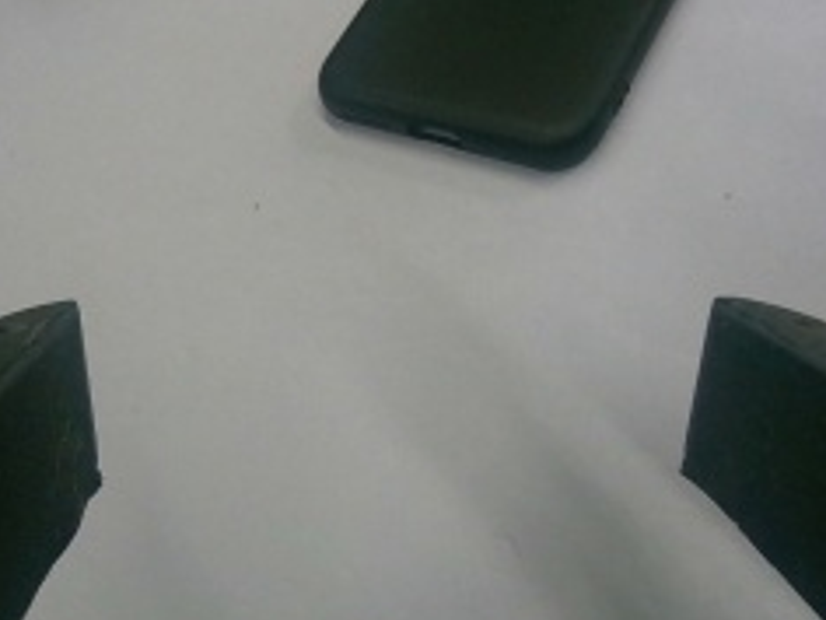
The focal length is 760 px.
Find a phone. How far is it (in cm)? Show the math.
Position in the image: (484, 54)
Edge pixels: (334, 52), (645, 52)
Span in pixels = 645 - 334 = 311 px
True span ≈ 7.8 cm
Depth = focal length · true span / span in pixels = 760 · 7.8 / 311 = 19.1 cm
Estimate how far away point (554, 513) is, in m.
0.144
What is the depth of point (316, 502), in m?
0.160
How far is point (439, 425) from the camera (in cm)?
15.9
